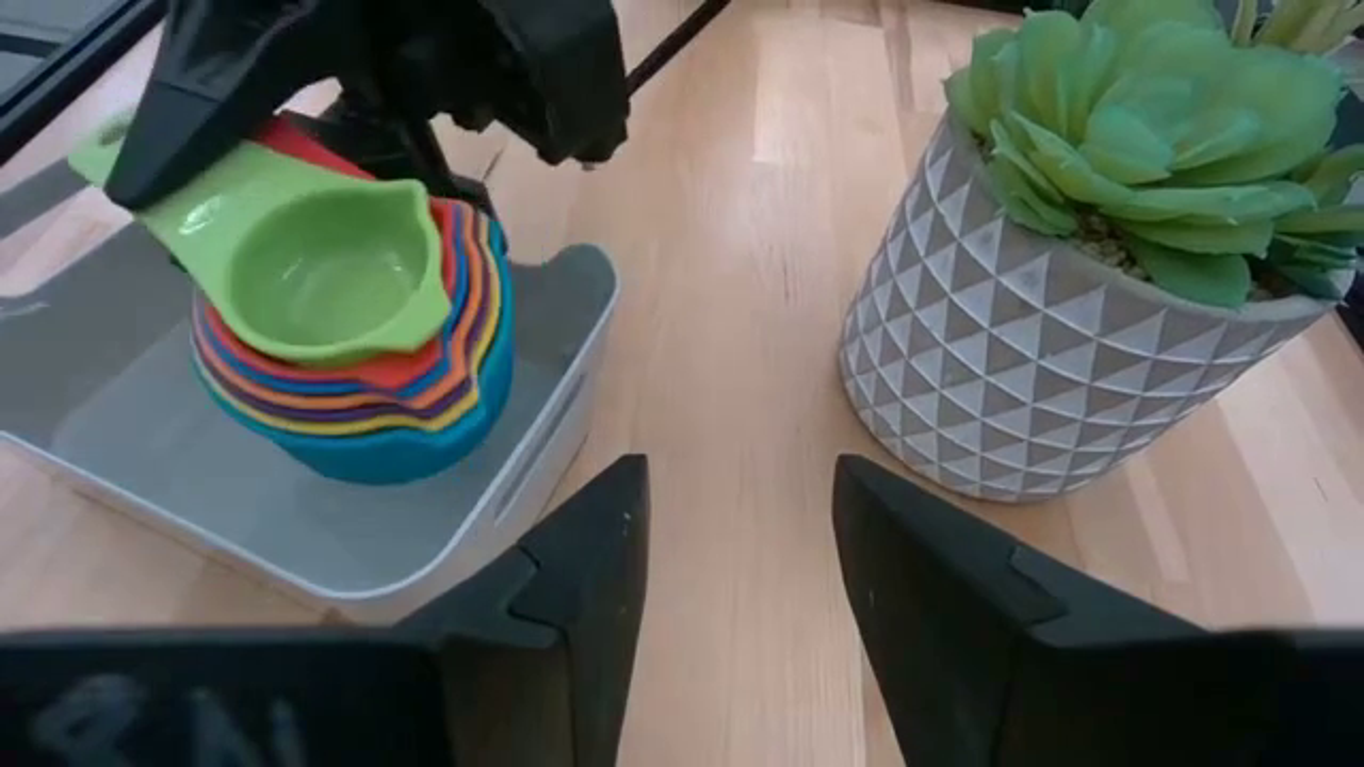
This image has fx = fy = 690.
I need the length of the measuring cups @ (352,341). It's 7.5 cm long.
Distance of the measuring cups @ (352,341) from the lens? 16.2 cm.
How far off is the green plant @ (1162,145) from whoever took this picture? It's 18.1 cm away.
